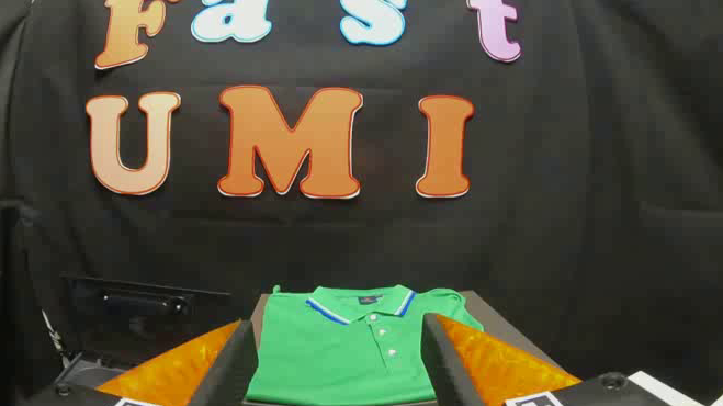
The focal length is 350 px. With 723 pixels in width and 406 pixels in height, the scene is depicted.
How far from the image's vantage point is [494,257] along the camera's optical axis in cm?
105.4

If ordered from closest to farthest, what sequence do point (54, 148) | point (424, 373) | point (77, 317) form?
point (424, 373), point (77, 317), point (54, 148)

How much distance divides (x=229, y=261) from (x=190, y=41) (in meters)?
0.72

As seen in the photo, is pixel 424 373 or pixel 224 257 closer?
pixel 424 373

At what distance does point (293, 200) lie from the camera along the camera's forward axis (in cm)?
92.6

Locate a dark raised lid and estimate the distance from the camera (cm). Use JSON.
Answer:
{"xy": [134, 319], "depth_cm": 57.5}

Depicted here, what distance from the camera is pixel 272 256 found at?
94.2 cm

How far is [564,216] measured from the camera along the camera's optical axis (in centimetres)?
109.2

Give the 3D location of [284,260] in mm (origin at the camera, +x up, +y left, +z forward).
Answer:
(-185, 209, 949)

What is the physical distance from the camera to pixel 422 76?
3.086 ft

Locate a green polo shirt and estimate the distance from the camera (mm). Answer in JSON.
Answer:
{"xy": [348, 358], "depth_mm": 416}

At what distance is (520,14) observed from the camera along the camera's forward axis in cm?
98.2

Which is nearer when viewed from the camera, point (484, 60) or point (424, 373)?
point (424, 373)

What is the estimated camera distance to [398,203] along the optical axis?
0.98m

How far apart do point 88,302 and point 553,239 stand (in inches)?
53.16

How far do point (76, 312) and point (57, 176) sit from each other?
535 mm

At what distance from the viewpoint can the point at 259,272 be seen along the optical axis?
94.2 centimetres

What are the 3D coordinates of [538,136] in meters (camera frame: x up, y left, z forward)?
(0.234, -0.581, 1.034)

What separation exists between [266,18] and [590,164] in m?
1.23
